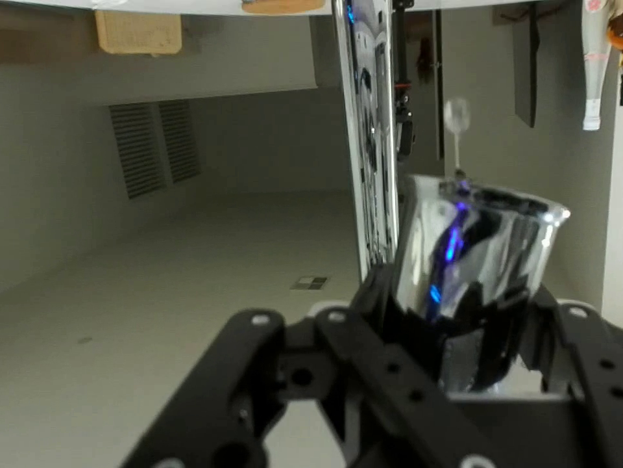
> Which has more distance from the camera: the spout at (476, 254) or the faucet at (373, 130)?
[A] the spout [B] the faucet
B
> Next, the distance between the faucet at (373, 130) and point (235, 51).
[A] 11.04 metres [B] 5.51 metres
B
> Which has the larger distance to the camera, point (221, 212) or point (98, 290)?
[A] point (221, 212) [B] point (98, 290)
A
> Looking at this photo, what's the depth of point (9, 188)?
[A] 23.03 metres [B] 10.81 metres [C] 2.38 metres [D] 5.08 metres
D
